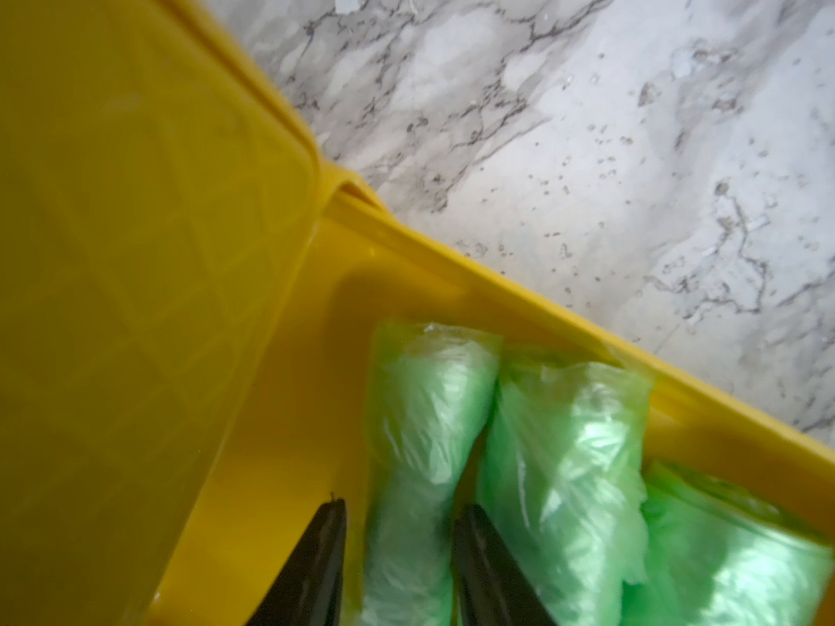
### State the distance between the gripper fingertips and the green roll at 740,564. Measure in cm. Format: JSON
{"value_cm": 7.9}

